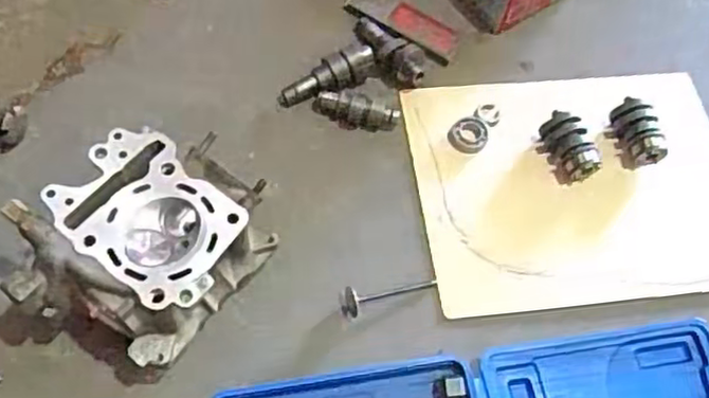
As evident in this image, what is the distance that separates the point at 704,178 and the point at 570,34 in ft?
0.625

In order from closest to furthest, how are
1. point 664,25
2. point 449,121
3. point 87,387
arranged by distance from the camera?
1. point 87,387
2. point 449,121
3. point 664,25

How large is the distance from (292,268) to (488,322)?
16.4 cm

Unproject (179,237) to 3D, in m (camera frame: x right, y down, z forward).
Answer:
(-0.124, 0.027, 0.505)

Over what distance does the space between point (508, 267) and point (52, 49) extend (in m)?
0.465

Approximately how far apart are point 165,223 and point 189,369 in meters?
0.119

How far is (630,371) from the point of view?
553mm

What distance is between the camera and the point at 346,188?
62.0 cm

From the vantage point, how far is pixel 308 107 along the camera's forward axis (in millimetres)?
657

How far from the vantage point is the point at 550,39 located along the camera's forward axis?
70.9 cm

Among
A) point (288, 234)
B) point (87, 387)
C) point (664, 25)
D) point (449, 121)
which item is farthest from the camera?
point (664, 25)

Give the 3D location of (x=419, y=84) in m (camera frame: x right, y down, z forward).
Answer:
(0.061, -0.108, 0.672)

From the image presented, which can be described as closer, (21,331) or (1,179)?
(21,331)

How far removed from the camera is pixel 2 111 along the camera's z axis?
2.023 feet

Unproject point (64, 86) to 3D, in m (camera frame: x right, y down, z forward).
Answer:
(-0.264, -0.102, 0.647)

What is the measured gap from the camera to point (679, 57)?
2.358 feet

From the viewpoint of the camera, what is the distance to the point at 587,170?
2.070 feet

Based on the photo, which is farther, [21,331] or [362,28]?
[362,28]

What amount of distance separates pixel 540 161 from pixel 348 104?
18.1 cm

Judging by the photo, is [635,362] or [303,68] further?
[303,68]

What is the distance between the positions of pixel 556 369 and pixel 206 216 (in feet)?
0.945

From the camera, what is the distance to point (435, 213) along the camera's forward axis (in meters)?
0.615

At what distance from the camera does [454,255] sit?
23.59 inches
